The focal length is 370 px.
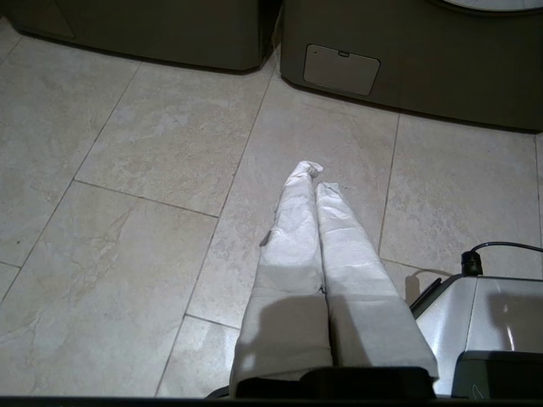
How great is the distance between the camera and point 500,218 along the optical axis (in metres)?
0.807

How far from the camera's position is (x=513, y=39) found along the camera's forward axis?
67.9cm

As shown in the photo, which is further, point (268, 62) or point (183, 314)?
point (268, 62)

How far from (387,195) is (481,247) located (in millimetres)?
226

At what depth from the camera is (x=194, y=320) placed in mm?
701

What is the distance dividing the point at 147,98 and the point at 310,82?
410 mm

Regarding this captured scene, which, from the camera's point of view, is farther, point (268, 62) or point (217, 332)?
point (268, 62)

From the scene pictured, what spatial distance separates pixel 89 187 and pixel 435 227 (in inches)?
30.19

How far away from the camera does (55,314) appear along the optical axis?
69.9 cm

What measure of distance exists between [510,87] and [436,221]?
0.330 m

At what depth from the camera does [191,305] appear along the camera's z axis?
28.05 inches

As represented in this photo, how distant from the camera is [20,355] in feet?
2.187

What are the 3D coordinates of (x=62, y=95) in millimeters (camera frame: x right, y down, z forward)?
(-523, -269, 928)

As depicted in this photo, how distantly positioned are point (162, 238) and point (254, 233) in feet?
0.635

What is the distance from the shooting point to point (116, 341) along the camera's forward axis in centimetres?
68.0

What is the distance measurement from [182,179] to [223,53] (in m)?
0.329

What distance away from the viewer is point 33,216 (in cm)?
78.6

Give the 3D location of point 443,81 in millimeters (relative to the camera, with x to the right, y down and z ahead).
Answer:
(382, -270, 806)

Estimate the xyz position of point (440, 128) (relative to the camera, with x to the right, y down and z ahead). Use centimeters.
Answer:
(42.5, -18.8, 91.2)

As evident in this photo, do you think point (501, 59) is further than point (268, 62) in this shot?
No

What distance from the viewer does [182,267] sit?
74.5cm
